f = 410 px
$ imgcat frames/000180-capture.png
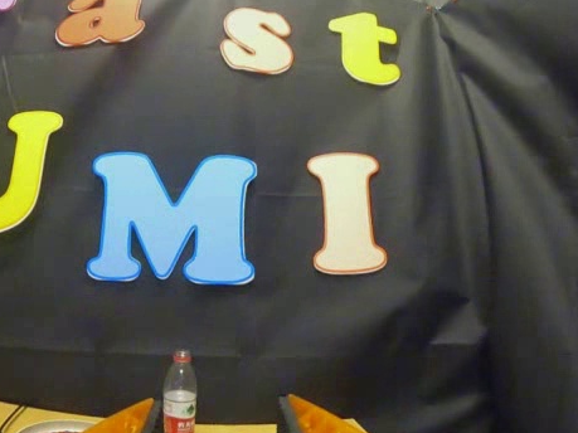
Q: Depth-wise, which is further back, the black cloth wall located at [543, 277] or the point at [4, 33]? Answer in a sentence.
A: The farther one is the point at [4, 33].
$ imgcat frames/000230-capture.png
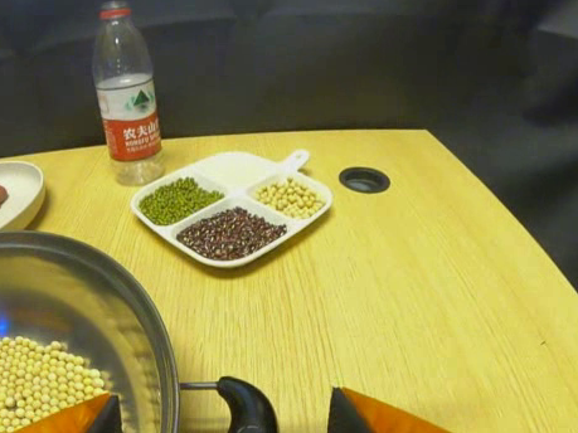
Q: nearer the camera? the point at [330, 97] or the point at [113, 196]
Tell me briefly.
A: the point at [113, 196]
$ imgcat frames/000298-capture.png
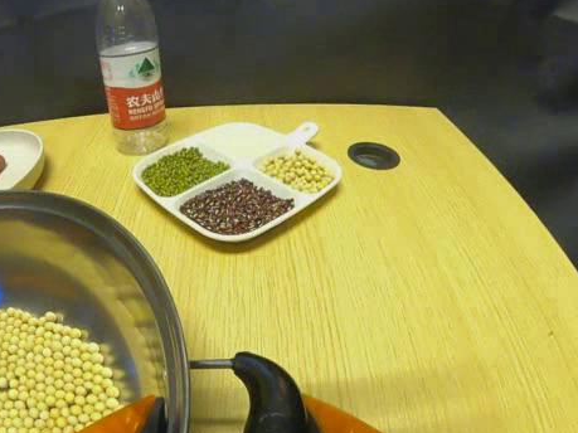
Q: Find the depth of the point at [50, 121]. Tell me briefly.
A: About 472 mm.
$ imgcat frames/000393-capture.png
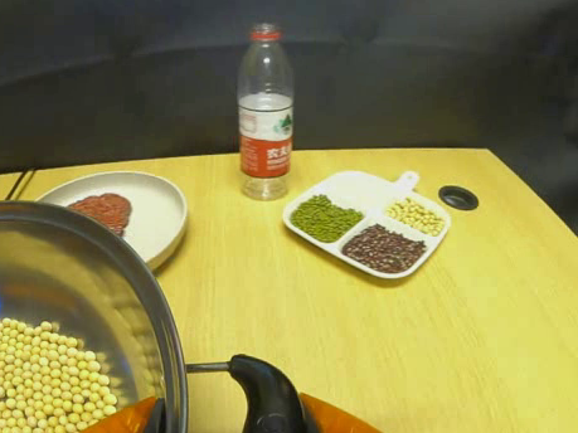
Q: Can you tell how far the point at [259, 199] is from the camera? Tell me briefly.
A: 473 mm, roughly.
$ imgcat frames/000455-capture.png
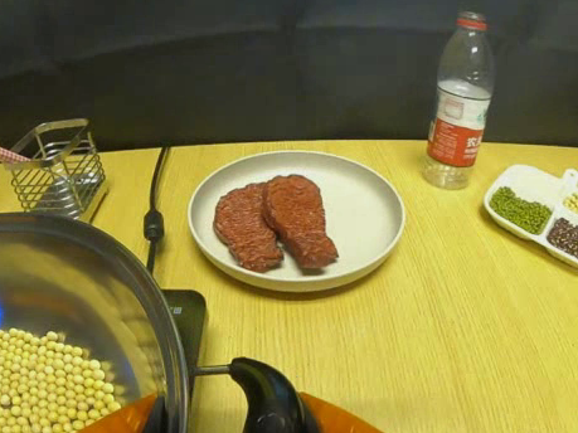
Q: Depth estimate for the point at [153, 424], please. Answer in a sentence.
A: Its depth is about 105 mm.
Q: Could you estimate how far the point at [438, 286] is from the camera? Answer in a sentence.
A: It's 326 mm away.
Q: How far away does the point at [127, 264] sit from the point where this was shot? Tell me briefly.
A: About 167 mm.
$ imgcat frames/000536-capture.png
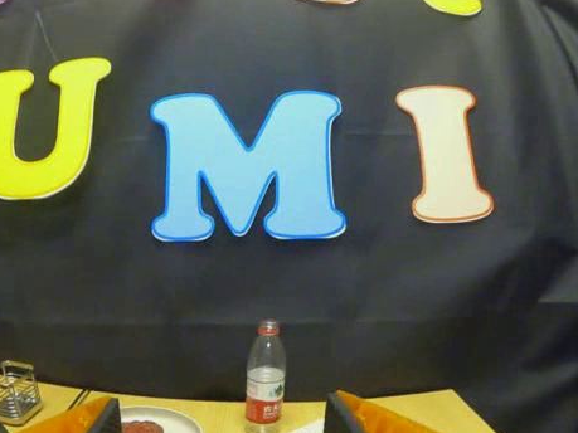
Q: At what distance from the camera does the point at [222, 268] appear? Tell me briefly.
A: Roughly 683 mm from the viewpoint.
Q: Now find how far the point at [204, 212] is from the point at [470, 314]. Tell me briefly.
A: About 536 mm.
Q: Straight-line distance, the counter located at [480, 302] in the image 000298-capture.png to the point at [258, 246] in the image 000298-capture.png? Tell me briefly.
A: Roughly 169 mm.
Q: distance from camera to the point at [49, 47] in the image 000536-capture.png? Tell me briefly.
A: Estimated at 667 mm.
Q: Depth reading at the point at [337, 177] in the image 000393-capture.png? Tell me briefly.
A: Somewhere near 490 mm.
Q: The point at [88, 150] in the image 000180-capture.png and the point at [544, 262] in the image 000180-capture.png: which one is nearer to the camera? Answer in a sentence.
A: The point at [544, 262] in the image 000180-capture.png is in front.
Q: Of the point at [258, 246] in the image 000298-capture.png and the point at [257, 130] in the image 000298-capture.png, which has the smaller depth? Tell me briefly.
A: the point at [258, 246] in the image 000298-capture.png
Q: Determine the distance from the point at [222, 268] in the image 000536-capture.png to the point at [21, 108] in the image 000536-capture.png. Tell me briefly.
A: Straight line: 548 mm.
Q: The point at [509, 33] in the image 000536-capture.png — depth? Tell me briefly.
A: Somewhere near 722 mm.
